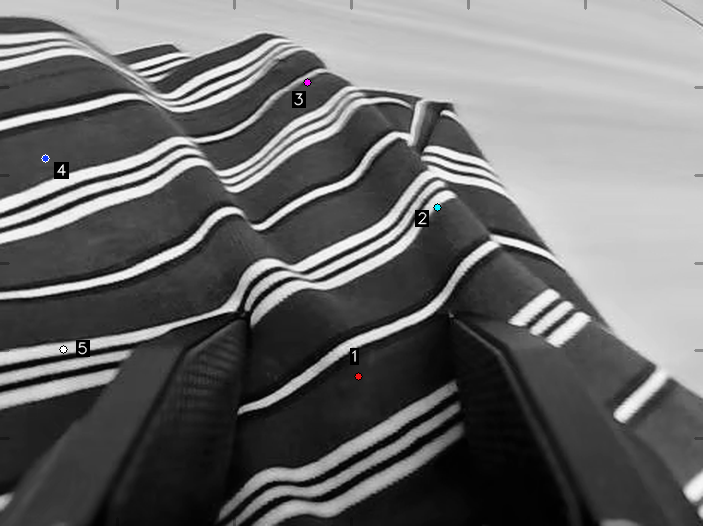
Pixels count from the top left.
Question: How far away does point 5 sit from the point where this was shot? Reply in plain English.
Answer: Seen from the camera, point 5 lies at a depth of 87mm.

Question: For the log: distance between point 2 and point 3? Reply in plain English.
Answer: A straight line from point 2 to point 3 would be 73mm long.

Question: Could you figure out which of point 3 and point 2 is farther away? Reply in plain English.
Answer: Looking at point 3 and point 2, the one further back is point 3.

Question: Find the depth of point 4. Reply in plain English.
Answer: The camera depth at point 4 is 115mm.

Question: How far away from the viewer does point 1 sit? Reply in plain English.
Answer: The range from the camera to point 1 is 91mm.

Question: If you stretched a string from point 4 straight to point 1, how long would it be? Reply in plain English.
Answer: The distance of point 4 from point 1 is about 96mm.

